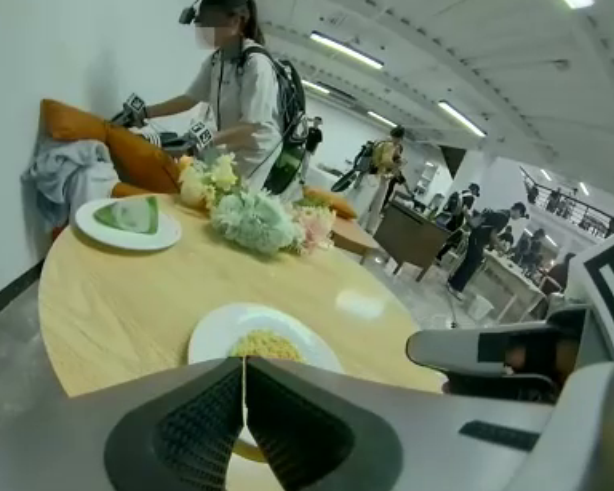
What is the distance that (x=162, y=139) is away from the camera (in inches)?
62.19

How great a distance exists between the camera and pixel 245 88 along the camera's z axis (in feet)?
2.857

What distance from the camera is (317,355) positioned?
23.6 cm

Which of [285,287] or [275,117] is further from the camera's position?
[275,117]

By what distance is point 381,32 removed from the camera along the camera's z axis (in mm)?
2786

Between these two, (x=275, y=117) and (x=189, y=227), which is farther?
(x=275, y=117)

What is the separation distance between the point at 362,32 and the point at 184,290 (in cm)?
425.7

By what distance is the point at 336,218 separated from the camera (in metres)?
2.195

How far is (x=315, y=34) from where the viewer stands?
9.515 feet

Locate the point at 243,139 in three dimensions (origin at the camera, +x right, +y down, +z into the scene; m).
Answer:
(-0.262, -0.469, 0.986)

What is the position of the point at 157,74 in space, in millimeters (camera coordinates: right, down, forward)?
(-951, -1198, 1226)

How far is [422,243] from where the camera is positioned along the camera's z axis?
2767mm

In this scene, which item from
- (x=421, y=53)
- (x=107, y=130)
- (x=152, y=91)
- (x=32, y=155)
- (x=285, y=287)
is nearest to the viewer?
(x=285, y=287)

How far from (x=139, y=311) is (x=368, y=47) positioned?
15.189 ft

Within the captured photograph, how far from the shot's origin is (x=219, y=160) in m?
0.462

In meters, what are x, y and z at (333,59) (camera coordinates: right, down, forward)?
(0.687, -3.555, 4.112)

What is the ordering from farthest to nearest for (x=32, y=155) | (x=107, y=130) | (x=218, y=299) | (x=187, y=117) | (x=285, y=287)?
(x=187, y=117), (x=107, y=130), (x=32, y=155), (x=285, y=287), (x=218, y=299)

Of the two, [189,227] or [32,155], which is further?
[32,155]

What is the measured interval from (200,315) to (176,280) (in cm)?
5.6

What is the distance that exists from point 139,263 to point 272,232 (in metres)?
0.205

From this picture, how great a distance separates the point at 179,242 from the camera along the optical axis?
0.311 m

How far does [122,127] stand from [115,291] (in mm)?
1068

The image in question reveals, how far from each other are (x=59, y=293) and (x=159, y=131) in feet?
6.522
